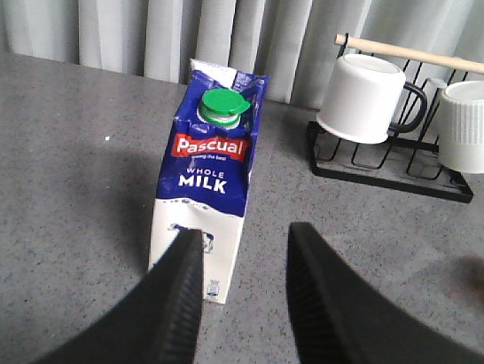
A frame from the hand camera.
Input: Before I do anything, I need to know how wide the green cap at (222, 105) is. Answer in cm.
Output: 3.1
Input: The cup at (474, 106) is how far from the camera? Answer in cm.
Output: 52.4
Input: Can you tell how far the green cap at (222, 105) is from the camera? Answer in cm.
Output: 30.8
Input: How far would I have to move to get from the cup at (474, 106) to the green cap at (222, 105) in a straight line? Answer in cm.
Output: 35.7
